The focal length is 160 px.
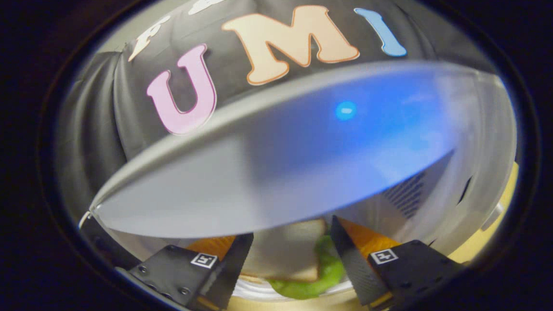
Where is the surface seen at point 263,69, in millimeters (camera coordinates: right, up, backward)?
(-43, 279, -377)

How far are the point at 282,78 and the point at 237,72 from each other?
0.445ft

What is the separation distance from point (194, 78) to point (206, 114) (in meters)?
0.150

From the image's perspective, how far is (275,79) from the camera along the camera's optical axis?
0.389m

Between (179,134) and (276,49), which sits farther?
(179,134)

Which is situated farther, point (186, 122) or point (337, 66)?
point (186, 122)

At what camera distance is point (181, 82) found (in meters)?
0.382

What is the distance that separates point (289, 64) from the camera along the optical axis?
368 mm

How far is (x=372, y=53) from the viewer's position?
12.72 inches

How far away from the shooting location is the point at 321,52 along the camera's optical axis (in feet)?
1.127

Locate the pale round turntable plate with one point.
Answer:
[250,289]

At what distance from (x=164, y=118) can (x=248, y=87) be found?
13.25 inches

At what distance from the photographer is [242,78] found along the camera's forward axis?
1.274 feet

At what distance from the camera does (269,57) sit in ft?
1.180

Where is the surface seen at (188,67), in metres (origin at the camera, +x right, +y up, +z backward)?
(-0.306, 0.330, -0.363)

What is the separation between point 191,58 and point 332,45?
0.456 metres

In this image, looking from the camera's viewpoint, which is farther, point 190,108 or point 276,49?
point 190,108

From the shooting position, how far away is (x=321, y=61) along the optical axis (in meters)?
0.358
